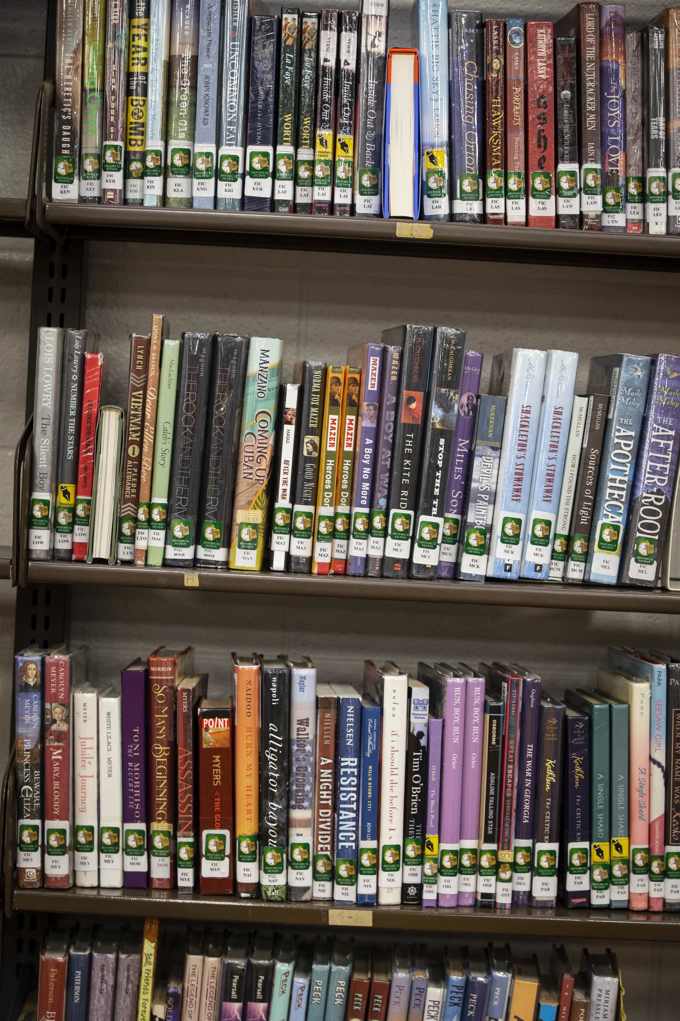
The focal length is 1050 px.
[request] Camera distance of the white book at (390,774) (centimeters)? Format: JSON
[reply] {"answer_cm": 97.9}
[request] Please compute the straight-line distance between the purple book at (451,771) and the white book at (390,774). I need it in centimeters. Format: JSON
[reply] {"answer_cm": 5.6}
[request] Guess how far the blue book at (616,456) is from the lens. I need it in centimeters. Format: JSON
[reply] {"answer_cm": 97.2}
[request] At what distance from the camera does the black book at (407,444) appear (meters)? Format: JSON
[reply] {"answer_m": 0.968}
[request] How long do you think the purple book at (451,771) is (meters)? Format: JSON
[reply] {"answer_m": 0.224}
